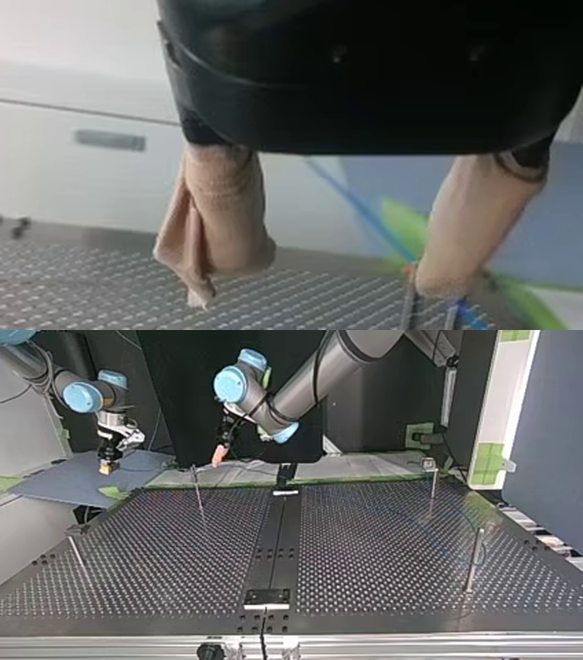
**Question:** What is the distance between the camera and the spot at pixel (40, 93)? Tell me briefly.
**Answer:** Roughly 114.6 cm.

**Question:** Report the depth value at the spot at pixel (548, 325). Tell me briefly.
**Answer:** The depth is 64.2 cm.

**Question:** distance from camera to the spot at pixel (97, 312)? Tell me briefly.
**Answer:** 53.6 cm from the camera.

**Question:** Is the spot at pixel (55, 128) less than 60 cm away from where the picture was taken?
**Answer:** No

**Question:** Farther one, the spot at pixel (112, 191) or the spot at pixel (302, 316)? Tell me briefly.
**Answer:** The farther one is the spot at pixel (112, 191).

